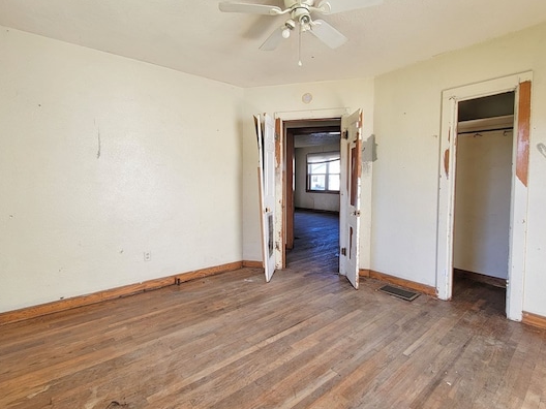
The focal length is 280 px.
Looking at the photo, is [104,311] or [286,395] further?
[104,311]

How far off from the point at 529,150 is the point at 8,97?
4557 mm

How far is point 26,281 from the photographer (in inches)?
101

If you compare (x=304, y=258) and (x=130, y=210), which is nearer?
(x=130, y=210)

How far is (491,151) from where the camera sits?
10.9 ft

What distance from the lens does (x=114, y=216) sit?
3.00 metres

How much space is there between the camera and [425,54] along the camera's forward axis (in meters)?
2.84

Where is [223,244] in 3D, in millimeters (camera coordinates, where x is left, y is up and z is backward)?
(691, -552, -3926)

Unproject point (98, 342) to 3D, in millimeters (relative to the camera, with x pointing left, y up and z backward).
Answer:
(1390, -1096, -2255)

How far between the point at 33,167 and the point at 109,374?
6.41 ft

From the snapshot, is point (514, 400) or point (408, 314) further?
point (408, 314)

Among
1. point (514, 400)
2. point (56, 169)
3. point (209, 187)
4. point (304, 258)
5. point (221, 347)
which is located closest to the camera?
point (514, 400)

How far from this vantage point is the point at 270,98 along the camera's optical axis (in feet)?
12.6

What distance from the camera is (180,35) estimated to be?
2.48 metres

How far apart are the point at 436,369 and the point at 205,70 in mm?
3636

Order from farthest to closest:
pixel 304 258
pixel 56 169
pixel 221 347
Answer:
1. pixel 304 258
2. pixel 56 169
3. pixel 221 347

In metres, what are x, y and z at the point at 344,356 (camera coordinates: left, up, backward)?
(-0.53, -1.11, -2.06)

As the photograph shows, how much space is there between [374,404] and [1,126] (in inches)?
139

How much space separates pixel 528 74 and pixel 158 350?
3819 millimetres

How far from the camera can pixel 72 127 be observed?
2.70 metres

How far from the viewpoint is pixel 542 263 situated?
2397 mm

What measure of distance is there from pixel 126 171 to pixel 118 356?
1.83m

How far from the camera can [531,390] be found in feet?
5.68
